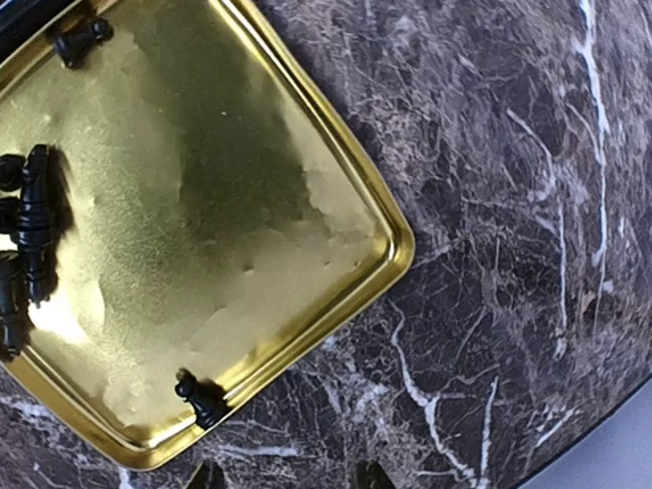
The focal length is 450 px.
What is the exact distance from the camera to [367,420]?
0.233m

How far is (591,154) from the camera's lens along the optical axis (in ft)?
0.806

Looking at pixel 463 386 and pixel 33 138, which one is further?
pixel 463 386

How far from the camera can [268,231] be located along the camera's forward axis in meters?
0.193

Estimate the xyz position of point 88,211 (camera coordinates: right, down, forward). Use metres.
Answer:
(-0.096, -0.014, 0.167)

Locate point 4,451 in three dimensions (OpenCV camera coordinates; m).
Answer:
(-0.162, 0.106, 0.174)

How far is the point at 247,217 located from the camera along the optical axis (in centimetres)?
18.9

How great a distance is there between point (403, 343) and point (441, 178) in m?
0.086

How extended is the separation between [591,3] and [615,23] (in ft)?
0.085

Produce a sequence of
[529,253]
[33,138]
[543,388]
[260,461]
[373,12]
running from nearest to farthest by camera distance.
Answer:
[33,138] → [373,12] → [260,461] → [529,253] → [543,388]

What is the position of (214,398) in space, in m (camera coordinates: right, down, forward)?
(-0.051, 0.071, 0.197)

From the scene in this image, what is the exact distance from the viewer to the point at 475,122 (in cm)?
21.5

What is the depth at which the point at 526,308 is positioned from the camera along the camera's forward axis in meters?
0.252

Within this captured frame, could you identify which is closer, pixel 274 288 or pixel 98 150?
pixel 98 150

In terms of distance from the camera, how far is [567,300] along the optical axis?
26.3cm

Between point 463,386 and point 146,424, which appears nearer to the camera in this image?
point 146,424

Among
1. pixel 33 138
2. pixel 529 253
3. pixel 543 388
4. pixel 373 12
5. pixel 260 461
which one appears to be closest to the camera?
pixel 33 138

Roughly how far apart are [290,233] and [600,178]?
202mm

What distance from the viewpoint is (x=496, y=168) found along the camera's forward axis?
8.83 inches

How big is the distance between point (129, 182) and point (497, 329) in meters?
0.208

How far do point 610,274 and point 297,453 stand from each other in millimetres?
235

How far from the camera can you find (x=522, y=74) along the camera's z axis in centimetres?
21.8

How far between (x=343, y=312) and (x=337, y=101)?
3.69 inches
